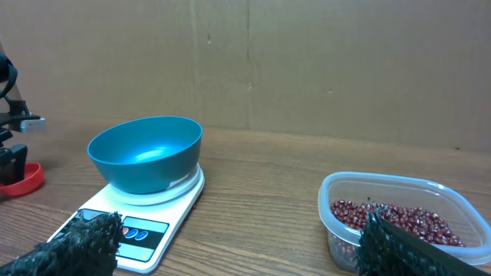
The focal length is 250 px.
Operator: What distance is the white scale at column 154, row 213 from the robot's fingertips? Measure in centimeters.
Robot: around 28.4 cm
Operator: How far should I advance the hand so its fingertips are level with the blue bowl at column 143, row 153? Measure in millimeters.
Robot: around 323 mm
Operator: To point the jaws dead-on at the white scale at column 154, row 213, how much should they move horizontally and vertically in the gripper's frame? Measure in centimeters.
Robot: left by 12.3 cm, down by 16.6 cm
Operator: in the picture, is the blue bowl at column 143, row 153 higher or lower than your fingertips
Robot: higher
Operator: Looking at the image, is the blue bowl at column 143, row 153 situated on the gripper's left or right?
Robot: left
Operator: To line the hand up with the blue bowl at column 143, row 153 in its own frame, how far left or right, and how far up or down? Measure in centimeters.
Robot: left by 18.3 cm, down by 14.3 cm
